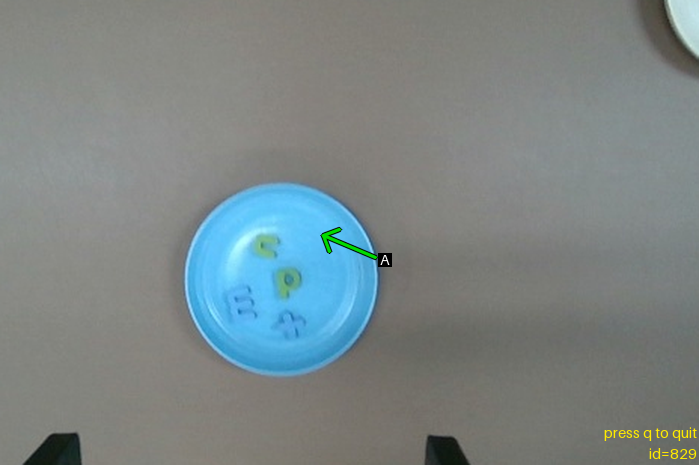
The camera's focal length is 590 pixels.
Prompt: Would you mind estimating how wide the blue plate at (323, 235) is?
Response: Around 7.9 inches across.

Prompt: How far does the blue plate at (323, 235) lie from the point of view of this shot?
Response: About 24.6 inches from the camera.

